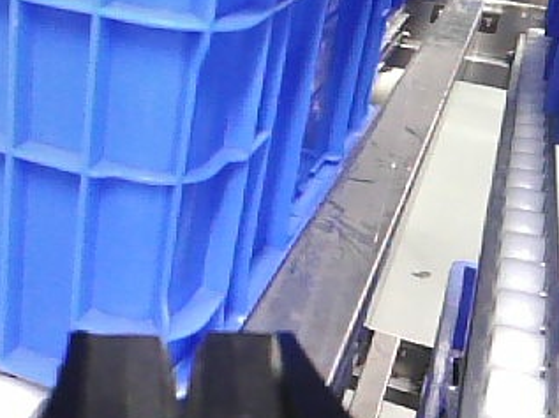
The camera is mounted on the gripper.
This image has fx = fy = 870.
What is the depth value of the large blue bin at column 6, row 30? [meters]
Roughly 0.247 meters from the viewpoint.
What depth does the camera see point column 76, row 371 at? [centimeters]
About 10.0 centimeters from the camera.
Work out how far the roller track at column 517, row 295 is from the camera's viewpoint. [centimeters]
Around 44.5 centimeters.
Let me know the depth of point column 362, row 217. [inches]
Roughly 17.2 inches.
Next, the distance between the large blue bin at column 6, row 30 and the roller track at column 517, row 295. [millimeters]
My estimate is 293 millimeters.
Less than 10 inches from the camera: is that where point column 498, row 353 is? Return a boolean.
false
